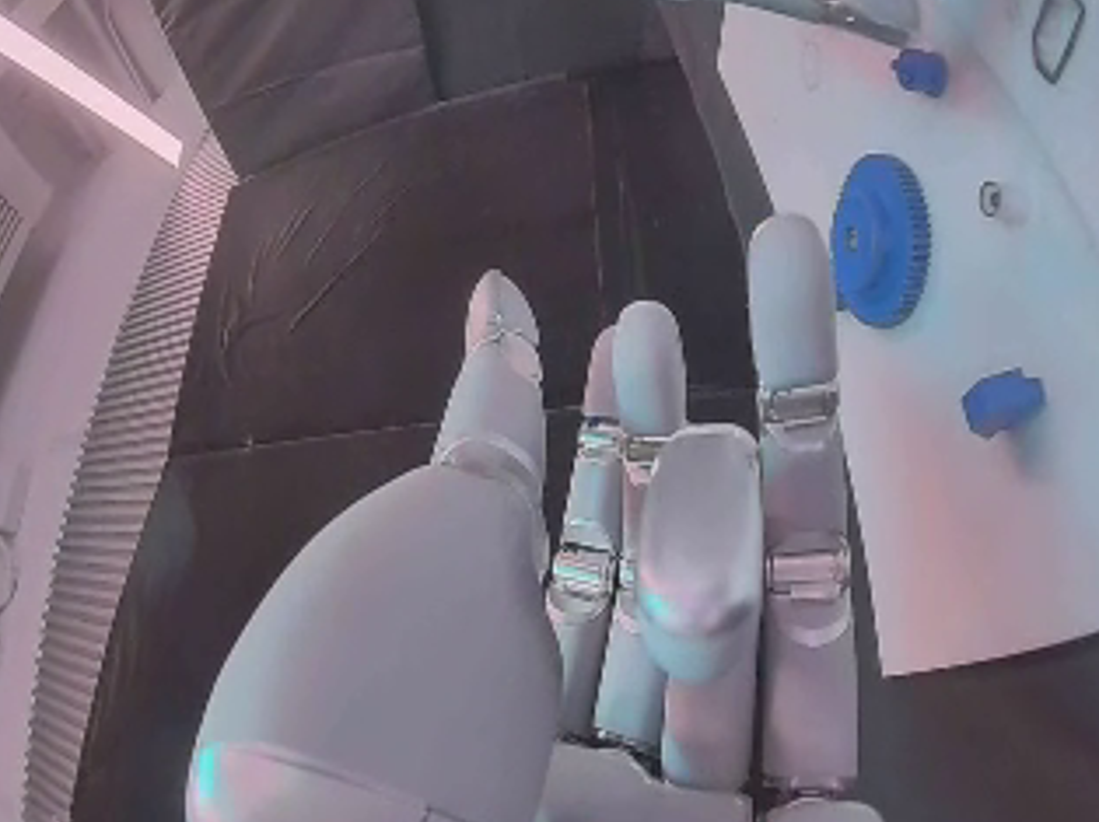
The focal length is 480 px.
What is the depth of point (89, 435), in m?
1.244
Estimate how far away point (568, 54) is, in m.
1.029
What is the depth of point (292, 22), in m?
0.949
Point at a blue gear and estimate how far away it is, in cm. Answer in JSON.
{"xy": [883, 236], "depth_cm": 14.5}
